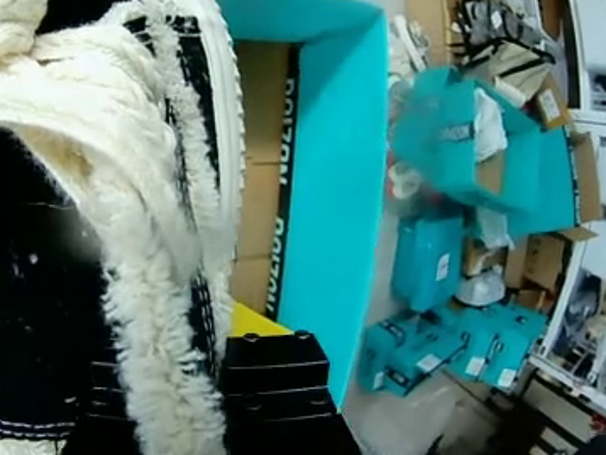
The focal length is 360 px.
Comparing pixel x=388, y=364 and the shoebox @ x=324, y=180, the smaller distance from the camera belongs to the shoebox @ x=324, y=180.
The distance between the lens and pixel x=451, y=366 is one hundred fifty-nine centimetres.
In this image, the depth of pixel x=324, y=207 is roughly thirty-four centimetres.
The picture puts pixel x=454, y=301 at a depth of one hundred sixty-six centimetres.
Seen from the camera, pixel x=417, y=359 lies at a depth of one hundred forty-seven centimetres.
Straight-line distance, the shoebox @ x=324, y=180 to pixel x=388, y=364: one hundred forty-seven centimetres.
